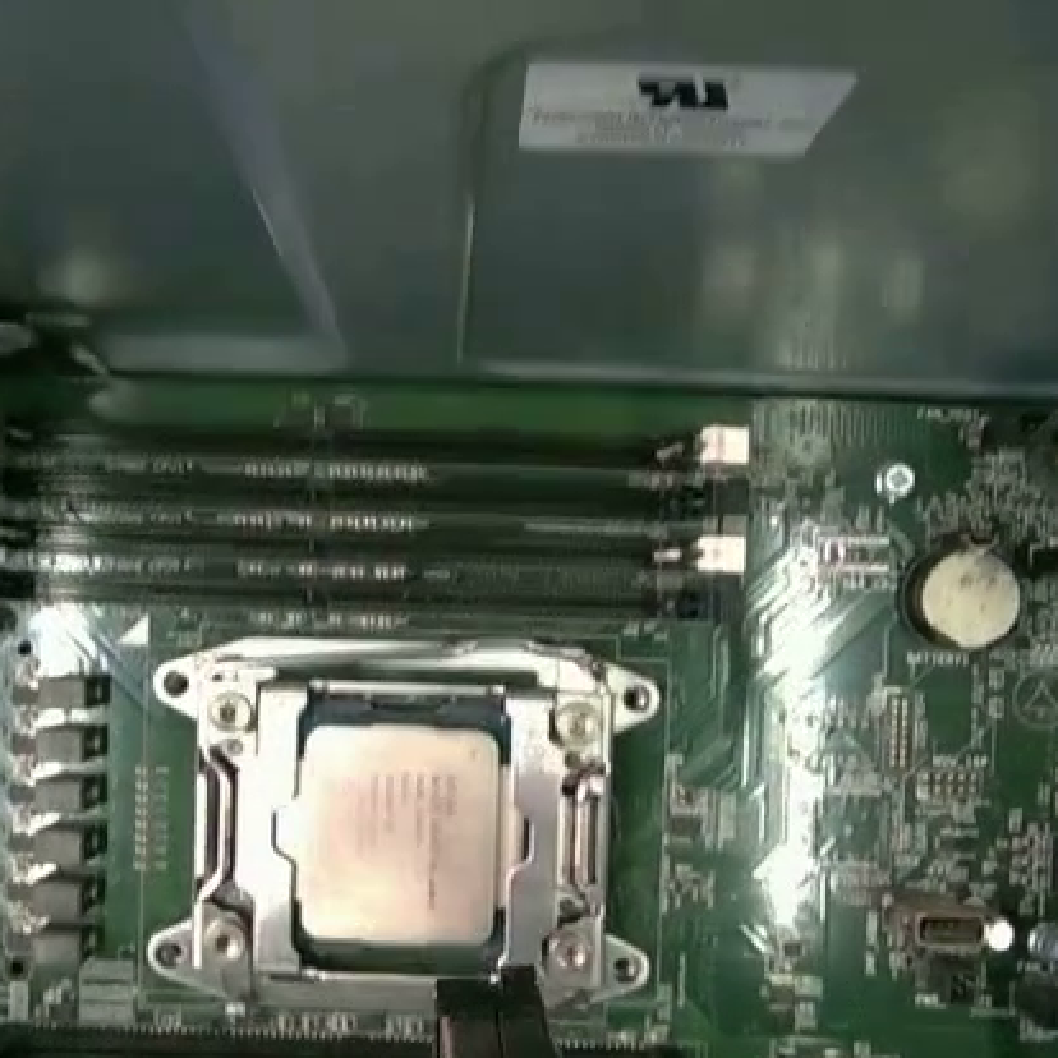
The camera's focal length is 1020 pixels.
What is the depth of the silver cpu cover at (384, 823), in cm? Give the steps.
Actual size: about 8.2 cm
Edges: (199, 819), (607, 830)
Apparent size = sqrt((607 - 199)^2 + (830 - 819)^2) = 408 px
Distance from the camera = focal length * actual size / apparent size = 1020 * 8.2 / 408 = 20.5 cm
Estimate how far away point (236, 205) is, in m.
0.128
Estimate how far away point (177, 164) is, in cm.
11.7
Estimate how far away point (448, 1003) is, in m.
0.148
